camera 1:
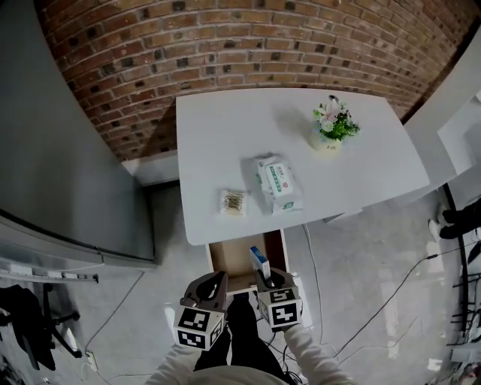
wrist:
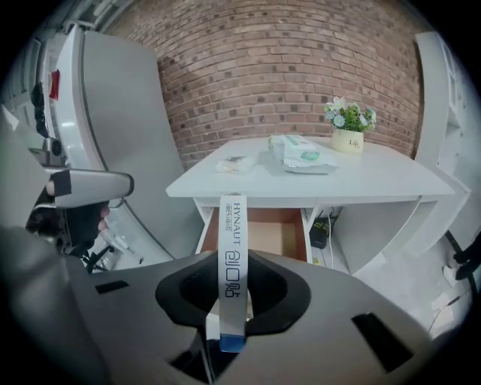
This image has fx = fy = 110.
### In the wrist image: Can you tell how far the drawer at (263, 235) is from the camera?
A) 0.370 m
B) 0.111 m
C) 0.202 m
A) 0.370 m

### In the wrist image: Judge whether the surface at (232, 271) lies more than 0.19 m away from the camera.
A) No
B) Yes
A) No

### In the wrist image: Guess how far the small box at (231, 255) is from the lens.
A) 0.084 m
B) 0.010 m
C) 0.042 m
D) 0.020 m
A) 0.084 m

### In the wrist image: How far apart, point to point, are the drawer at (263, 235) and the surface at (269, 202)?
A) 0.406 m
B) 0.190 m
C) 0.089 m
B) 0.190 m

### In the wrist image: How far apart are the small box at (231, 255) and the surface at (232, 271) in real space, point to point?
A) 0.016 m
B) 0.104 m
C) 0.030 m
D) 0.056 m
A) 0.016 m

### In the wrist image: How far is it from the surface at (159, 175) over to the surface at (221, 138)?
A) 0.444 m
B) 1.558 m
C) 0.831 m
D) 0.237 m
A) 0.444 m

